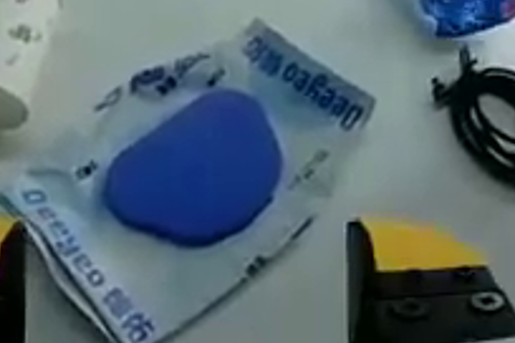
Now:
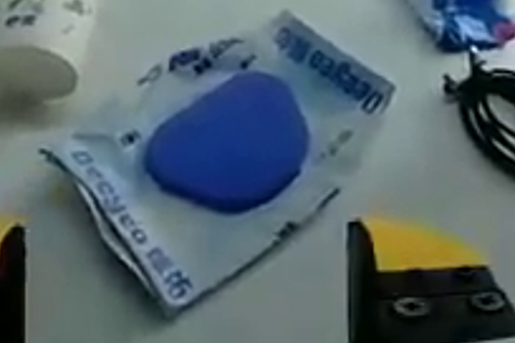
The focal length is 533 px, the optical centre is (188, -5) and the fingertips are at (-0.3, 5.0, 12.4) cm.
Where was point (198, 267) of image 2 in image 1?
[161, 308]
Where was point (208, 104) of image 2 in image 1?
[173, 128]
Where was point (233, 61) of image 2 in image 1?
[200, 79]
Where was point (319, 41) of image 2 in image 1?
[293, 52]
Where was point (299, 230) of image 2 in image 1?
[269, 264]
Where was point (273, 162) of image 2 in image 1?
[243, 189]
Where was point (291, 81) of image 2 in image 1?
[263, 98]
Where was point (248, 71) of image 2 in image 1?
[216, 89]
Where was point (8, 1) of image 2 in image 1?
out of view
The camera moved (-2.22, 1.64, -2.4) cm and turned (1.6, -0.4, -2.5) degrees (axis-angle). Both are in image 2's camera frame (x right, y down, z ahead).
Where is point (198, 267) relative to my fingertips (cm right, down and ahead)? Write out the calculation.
In image 1: (161, 308)
Lens distortion: too large to triangulate
Depth by eye: about 23.9 cm
Right of the camera: about 0.5 cm
Down from the camera: about 13.5 cm
From the fingertips = (right, down, depth) - fingertips = (0.5, 13.5, 23.9) - (-0.3, 5.0, 12.4) = (0.8, 8.5, 11.5) cm
Is that point where the fingertips would close? no
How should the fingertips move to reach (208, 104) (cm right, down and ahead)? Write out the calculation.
In image 1: (173, 128)
Lens distortion: small
Corrected for the turn = (173, 128) rotated by (-1.6, 0.4, 2.5) degrees = (170, 143)
Parallax in y = 143 - 104 = 39 px
Pixels from centre = 143 - (-5) = 148 px
Depth = (focal length * move down - pixels from centre * move ahead) / parallax = (533 * 1.64 - 148 * (-2.4)) / 39 = (874.12 - (-355.2)) / 39 = 1229.32 / 39 = 31.5 cm
Right of the camera: about 1.2 cm
Down from the camera: about 6.6 cm
From the fingertips = (right, down, depth) - fingertips = (1.2, 6.6, 31.5) - (-0.3, 5.0, 12.4) = (1.5, 1.6, 19.1) cm
Is that point where the fingertips would close? no
